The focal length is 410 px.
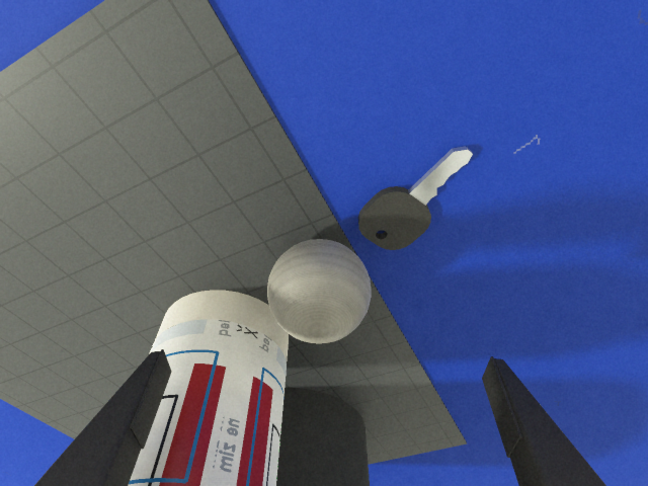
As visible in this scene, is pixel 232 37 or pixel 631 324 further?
pixel 631 324

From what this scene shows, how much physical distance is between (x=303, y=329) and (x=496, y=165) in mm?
78

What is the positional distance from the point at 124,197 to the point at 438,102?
10.3cm

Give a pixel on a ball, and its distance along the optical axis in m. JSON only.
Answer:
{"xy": [319, 291], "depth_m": 0.120}

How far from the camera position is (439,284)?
16.0 centimetres

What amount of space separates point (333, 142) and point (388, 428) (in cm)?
17.5

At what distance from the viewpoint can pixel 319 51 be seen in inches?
4.22

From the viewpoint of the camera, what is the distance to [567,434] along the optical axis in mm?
236

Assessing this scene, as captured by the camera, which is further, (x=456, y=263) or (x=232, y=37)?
(x=456, y=263)

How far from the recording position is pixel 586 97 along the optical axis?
0.376ft

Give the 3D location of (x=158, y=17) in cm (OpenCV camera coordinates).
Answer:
(-4.1, -5.6, 10.1)

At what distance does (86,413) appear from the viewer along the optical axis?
221 mm

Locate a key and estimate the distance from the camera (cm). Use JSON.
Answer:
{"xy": [407, 205], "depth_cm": 13.3}

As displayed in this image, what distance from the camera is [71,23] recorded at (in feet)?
0.34

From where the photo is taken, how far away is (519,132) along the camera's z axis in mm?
121

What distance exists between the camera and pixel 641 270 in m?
0.15

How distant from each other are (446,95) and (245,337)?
4.06 inches

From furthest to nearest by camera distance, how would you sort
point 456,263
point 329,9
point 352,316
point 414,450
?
point 414,450 > point 456,263 > point 352,316 > point 329,9

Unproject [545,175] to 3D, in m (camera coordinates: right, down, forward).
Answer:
(0.070, -0.021, 0.130)
